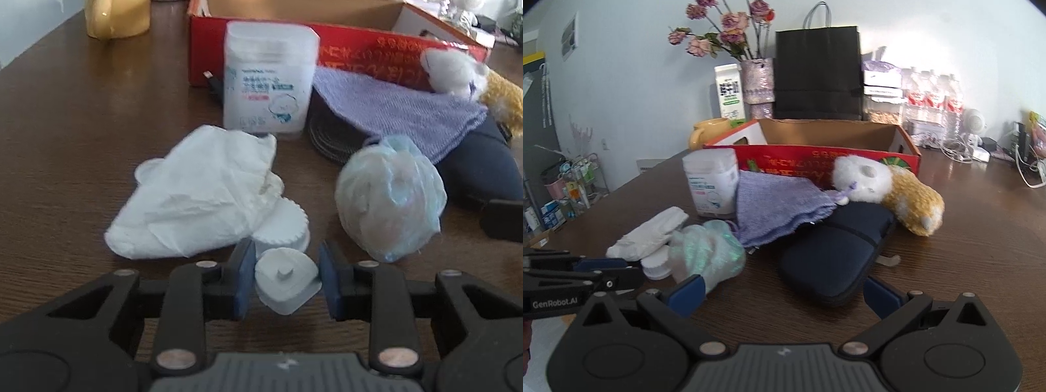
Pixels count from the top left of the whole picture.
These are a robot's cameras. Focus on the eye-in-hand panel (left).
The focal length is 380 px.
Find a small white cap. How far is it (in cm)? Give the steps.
Location: (286, 285)
Edge pixels: (263, 253), (305, 302)
Span in pixels = √((305 - 263)² + (302 - 253)²) = 65 px
True span ≈ 2.5 cm
Distance from the camera = focal length × true span / span in pixels = 380 × 2.5 / 65 = 14.6 cm
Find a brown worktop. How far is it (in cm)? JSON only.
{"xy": [27, 131], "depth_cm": 26.3}
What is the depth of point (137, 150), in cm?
26.4
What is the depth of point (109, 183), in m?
0.230
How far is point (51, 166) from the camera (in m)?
0.233
